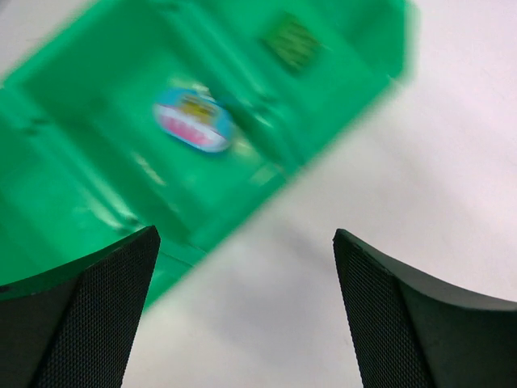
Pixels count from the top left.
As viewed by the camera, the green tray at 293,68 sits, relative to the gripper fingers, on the right.
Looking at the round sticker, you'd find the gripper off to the right in this shot.
